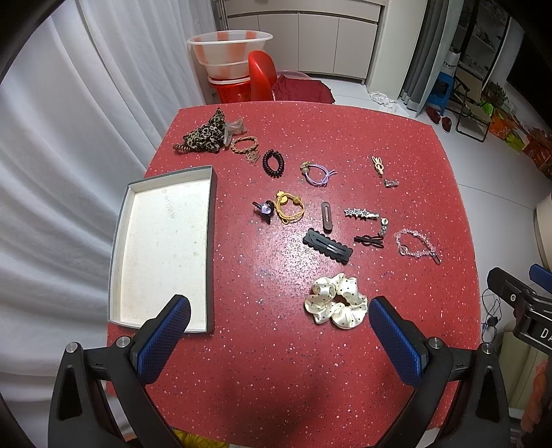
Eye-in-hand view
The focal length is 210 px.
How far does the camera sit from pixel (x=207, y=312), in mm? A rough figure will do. In this image, the depth of pixel (x=207, y=312) is roughly 283 millimeters.
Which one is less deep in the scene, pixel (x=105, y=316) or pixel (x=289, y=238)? In the comparison between pixel (x=105, y=316) and pixel (x=289, y=238), the closer to the camera is pixel (x=289, y=238).
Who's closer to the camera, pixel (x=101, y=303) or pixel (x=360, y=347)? From the camera's viewpoint, the closer of pixel (x=101, y=303) and pixel (x=360, y=347) is pixel (x=360, y=347).
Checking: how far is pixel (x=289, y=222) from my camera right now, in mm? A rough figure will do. Pixel (x=289, y=222) is at a depth of 358 millimeters.
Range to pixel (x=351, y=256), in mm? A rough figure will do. The z-distance from the camera to pixel (x=351, y=256) is 332 millimeters.
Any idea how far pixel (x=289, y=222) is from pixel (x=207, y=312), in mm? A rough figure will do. The distance separating pixel (x=289, y=222) and pixel (x=207, y=312) is roughly 195 millimeters.
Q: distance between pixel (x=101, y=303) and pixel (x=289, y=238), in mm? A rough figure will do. The 3D distance between pixel (x=101, y=303) and pixel (x=289, y=238) comes to 631 millimeters.
